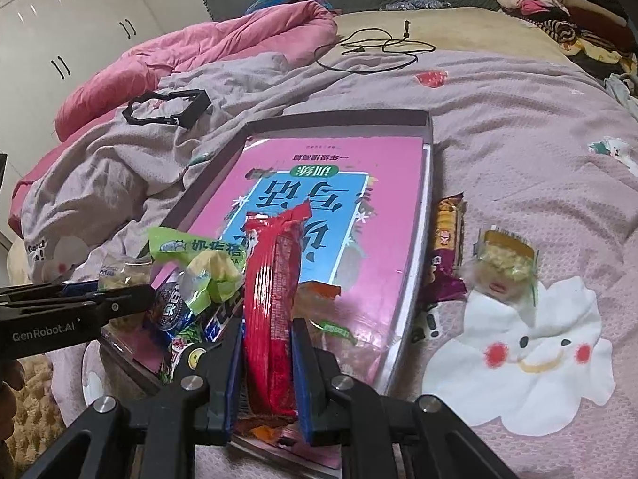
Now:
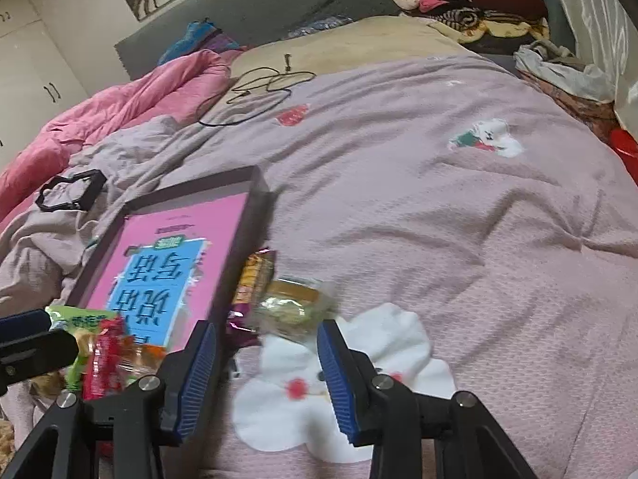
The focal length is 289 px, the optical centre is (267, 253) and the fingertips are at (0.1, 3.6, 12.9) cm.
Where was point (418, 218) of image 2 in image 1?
[590, 206]
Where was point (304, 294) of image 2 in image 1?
[523, 250]
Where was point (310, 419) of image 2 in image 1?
[504, 389]
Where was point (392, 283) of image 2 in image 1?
[579, 258]
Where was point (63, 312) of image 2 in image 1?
[162, 234]
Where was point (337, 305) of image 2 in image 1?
[537, 270]
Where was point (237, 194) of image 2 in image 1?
[404, 136]
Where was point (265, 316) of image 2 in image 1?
[486, 266]
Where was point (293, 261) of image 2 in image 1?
[484, 217]
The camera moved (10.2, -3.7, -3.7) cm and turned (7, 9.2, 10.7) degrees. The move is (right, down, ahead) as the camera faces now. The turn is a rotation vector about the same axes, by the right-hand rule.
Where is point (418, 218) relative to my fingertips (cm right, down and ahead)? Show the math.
In image 1: (590, 206)
Lens distortion: too large to triangulate
Depth ≈ 18.8 cm
Right of the camera ≈ 10.9 cm
Down from the camera ≈ -2.5 cm
Offset = (right, down, depth) − fingertips = (10.9, -2.5, 18.8) − (0.1, 3.6, 12.9) = (10.8, -6.1, 5.9) cm
Would the fingertips close on that exact spot? no
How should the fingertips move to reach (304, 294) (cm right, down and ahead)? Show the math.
In image 1: (523, 250)
Lens distortion: too large to triangulate
Depth ≈ 17.6 cm
Right of the camera = (x − centre x) × depth ÷ focal length = (304 − 267) × 17.6 ÷ 289 = 2.3 cm
Down from the camera = (y − centre y) × depth ÷ focal length = (294 − 253) × 17.6 ÷ 289 = 2.5 cm
Offset = (right, down, depth) − fingertips = (2.3, 2.5, 17.6) − (0.1, 3.6, 12.9) = (2.2, -1.1, 4.7) cm
Would the fingertips close on that exact spot? no
